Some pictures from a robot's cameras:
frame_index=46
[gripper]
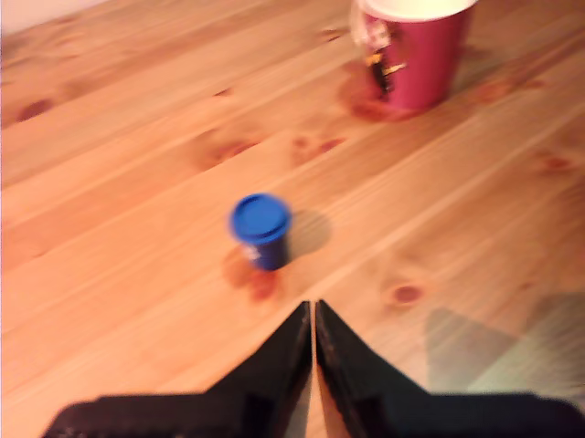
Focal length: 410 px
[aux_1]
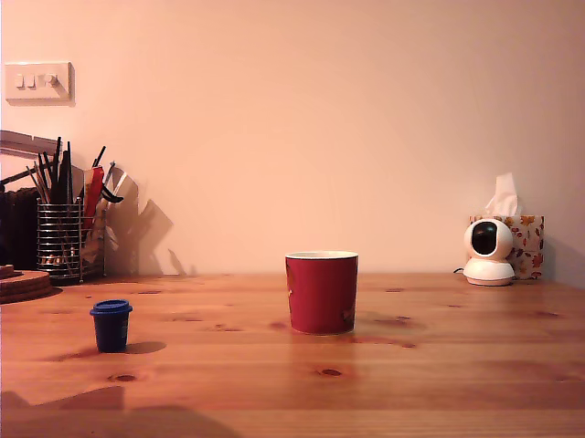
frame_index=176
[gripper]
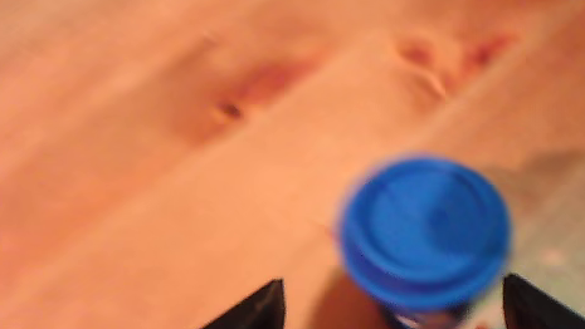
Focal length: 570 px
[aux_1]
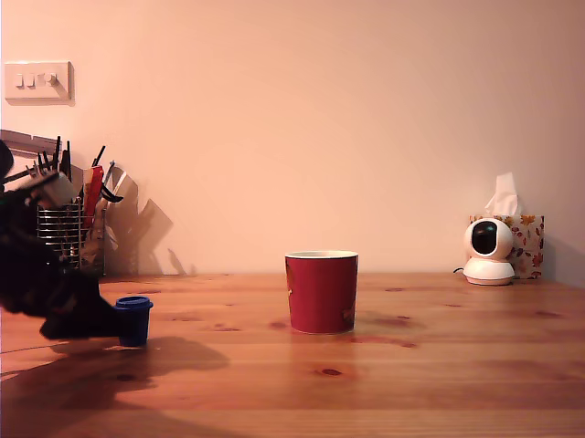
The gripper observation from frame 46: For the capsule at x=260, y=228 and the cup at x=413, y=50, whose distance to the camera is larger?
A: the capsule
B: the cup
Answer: B
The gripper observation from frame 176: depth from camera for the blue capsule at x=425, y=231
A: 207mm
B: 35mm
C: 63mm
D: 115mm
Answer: D
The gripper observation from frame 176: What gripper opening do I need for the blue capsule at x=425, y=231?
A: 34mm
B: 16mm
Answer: A
